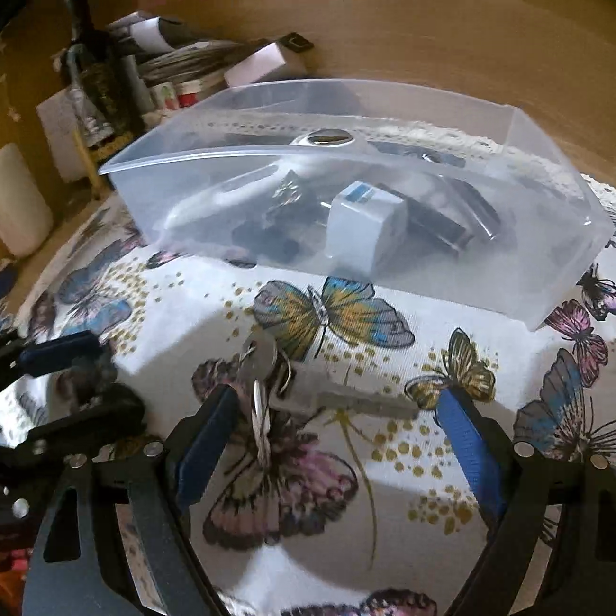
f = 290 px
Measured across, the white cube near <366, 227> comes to 3 cm.
